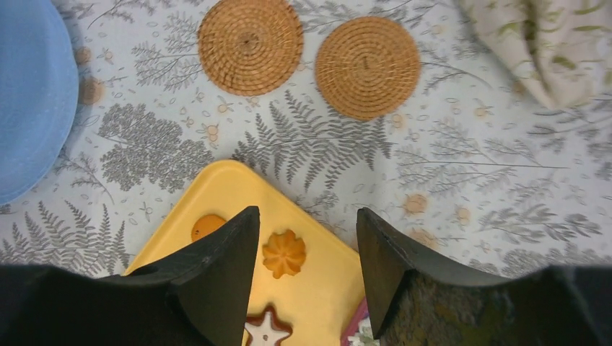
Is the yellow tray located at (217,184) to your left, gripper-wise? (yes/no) yes
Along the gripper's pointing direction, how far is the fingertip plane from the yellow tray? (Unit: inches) 4.3 in
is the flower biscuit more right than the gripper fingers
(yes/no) no
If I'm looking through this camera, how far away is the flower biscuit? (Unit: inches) 11.6 in
